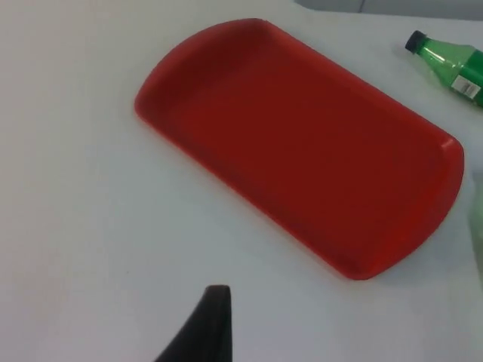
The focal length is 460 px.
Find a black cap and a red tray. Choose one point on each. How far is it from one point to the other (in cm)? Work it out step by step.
Black cap: at (415, 41), depth ≈ 64.9 cm
Red tray: at (344, 166), depth ≈ 55.7 cm
Difference in the image plane ≈ 21.3 cm
Depth difference = 64.9 − 55.7 = 9.2 cm
Distance = √(difference in the image plane² + depth difference²) = √(21.3² + 9.2²) = 23.2 cm
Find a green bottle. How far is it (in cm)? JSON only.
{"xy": [456, 63], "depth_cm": 61.8}
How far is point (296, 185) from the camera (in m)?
0.533
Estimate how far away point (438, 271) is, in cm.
49.9
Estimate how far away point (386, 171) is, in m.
0.561
